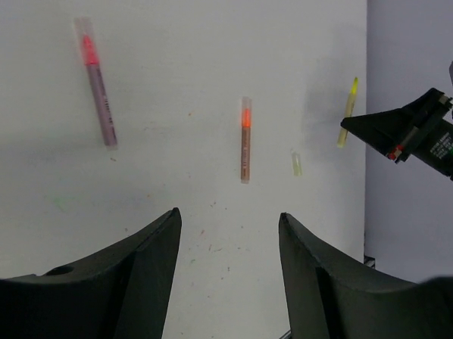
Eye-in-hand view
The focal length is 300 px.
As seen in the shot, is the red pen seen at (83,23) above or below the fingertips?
Above
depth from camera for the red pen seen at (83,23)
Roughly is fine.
0.27 m
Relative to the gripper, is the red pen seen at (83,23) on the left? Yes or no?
Yes
